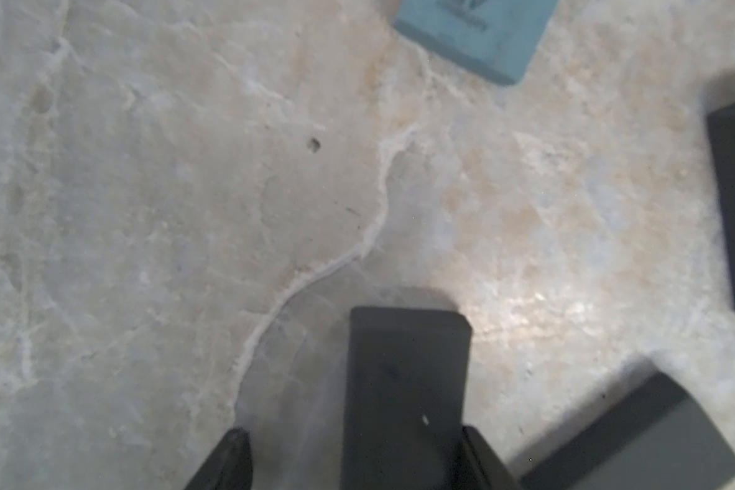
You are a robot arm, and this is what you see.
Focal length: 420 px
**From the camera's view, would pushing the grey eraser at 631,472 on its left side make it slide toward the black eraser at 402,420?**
No

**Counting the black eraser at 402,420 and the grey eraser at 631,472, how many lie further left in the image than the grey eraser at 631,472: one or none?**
One

